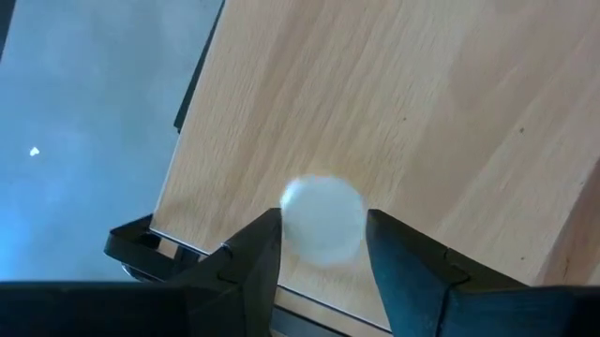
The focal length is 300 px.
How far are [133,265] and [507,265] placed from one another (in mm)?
183

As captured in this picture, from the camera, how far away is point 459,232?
0.16m

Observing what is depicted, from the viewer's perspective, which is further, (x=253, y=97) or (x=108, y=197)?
(x=108, y=197)

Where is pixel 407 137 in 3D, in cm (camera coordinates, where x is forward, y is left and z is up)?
(15.4, -5.4, 1.7)

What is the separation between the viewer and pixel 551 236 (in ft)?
0.48

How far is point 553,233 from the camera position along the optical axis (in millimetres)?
146

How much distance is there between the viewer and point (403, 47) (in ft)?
0.48

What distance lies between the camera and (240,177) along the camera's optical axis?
0.16 metres

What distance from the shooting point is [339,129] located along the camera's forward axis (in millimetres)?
158

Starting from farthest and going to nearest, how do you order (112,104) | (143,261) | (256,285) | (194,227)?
1. (112,104)
2. (194,227)
3. (143,261)
4. (256,285)

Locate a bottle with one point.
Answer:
(322, 217)

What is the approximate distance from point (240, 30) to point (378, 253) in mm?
126

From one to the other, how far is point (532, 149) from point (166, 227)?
0.630ft

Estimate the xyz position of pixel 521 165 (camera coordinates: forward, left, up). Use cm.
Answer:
(14.5, -10.6, 0.3)

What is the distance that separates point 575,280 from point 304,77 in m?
0.34

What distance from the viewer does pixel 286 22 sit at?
0.496 ft

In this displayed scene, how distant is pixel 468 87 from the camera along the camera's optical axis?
145 millimetres

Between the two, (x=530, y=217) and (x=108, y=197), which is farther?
(x=108, y=197)
